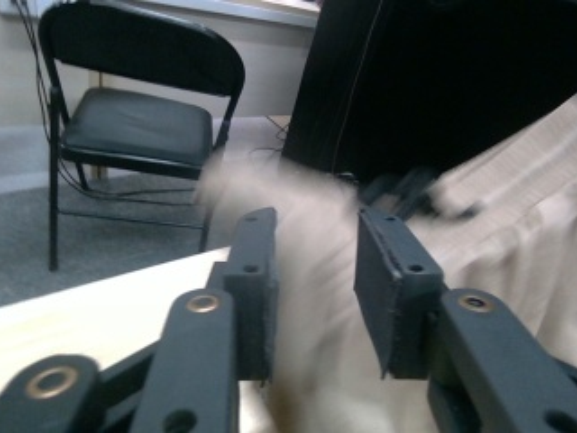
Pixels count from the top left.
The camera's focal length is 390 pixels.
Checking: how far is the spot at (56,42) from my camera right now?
0.82 m

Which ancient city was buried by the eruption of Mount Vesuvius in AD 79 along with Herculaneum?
Pompeii

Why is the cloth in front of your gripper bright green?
It isn't green; it's beige.

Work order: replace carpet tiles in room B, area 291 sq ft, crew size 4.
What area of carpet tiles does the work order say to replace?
291 sq ft

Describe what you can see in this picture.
Your dark gripper jaws are open in front of a blurred beige cloth beside a pale tabletop, with a black folding chair on grey carpet and a large black object in the background.

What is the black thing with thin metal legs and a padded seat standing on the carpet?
It is a folding chair.

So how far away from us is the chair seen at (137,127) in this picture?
1.10 m

